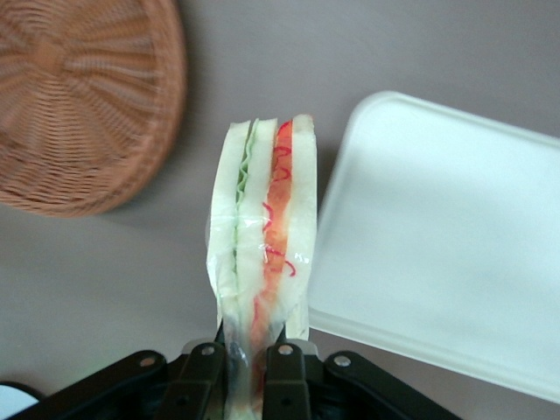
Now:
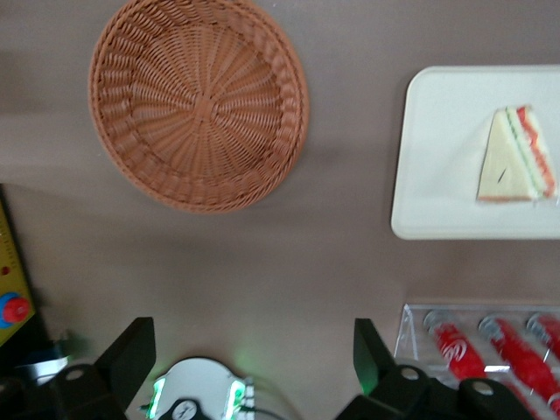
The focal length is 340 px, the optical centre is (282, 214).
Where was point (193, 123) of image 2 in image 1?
[36, 75]
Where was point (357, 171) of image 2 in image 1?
hidden
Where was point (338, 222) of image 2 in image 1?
hidden
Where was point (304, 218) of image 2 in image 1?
[181, 254]
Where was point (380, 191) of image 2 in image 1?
hidden
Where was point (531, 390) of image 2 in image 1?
out of view
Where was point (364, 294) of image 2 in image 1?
hidden
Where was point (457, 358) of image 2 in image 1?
out of view
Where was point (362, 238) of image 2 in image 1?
hidden
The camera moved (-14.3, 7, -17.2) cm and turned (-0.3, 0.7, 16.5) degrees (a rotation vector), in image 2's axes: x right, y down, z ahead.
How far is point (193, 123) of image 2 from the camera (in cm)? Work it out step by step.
Same point in image 1: (36, 75)
Lens distortion: small
Without the rotation = (36, 75) rotated by (0.3, -0.7, -16.5) degrees = (-1, 149)
Parallax in x = -1 - 193 = -194 px
Pixels from centre = -1 - 282 = -283 px
Depth = (focal length · move right - pixels from centre · move ahead) / parallax = (340 · (-14.3) - (-283) · (-17.2)) / (-194) = (-4862 - 4867.6) / (-194) = -9729.6 / (-194) = 50.2 cm
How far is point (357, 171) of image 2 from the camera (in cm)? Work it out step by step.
Same point in image 1: hidden, so can't triangulate
Depth ≈ 53.5 cm
